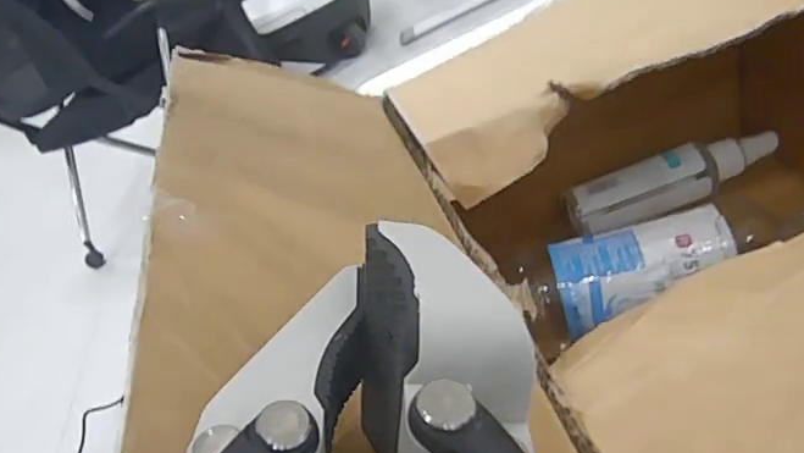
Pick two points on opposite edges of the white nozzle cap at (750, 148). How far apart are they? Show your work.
Physical size ≈ 4.2 cm
Opposite edges: (716, 163), (777, 138)
Size in the image = √((777 - 716)² + (163 - 138)²) = 66 px
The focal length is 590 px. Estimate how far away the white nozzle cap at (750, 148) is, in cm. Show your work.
Distance from the camera = focal length · physical size / size in the image = 590 · 4.2 / 66 = 37.5 cm
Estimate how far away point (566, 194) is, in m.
0.374
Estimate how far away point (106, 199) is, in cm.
218.7
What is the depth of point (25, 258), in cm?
214.6
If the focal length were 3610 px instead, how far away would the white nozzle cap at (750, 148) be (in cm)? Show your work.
Distance from the camera = focal length · physical size / size in the image = 3610 · 4.2 / 66 = 229.7 cm
